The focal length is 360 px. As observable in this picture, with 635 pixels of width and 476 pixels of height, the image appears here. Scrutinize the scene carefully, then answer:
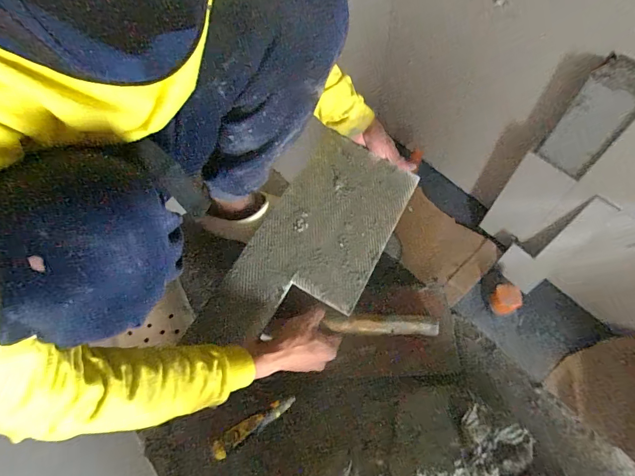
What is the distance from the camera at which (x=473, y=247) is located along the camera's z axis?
1.79m

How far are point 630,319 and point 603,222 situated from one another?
358mm

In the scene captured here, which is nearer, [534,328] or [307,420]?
[307,420]

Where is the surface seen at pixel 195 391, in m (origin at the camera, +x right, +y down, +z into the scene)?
(-0.129, 0.163, 0.385)

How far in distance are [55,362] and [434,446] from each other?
0.43m

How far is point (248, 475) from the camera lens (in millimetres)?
523

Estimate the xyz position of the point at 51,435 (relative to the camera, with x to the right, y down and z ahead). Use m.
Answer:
(-0.223, 0.166, 0.304)

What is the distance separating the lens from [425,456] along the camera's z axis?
45.5 cm

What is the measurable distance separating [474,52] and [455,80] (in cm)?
14.8

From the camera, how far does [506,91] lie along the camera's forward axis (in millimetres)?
1672

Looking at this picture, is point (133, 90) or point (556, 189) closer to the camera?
point (133, 90)

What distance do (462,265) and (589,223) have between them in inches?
21.32

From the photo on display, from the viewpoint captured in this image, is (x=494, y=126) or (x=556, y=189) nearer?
(x=556, y=189)

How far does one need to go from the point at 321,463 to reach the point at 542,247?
4.831 feet

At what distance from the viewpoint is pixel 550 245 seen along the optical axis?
1.54 m

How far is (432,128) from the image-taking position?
6.501ft

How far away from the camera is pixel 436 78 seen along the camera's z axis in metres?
1.92

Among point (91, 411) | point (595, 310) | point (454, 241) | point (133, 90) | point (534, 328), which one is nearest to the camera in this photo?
point (133, 90)

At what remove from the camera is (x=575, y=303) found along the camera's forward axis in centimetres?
146.8

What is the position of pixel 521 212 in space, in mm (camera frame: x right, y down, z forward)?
(936, -118, 1660)

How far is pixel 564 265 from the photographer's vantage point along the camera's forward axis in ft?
4.92

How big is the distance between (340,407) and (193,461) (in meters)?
0.23

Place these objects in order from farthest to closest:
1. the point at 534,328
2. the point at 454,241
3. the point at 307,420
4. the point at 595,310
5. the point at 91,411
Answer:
the point at 454,241
the point at 534,328
the point at 595,310
the point at 307,420
the point at 91,411
